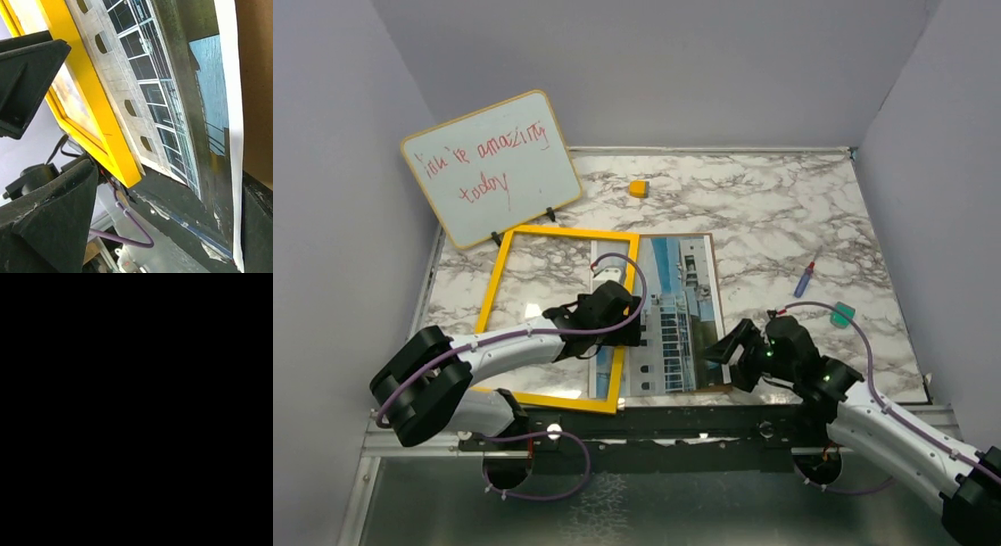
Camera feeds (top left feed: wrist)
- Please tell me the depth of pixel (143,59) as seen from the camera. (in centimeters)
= 20.0
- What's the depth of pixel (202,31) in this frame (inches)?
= 5.0
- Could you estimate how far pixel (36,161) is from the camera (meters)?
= 0.809
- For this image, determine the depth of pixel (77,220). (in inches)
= 5.0
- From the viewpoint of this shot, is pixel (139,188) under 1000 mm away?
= Yes
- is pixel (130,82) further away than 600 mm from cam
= No
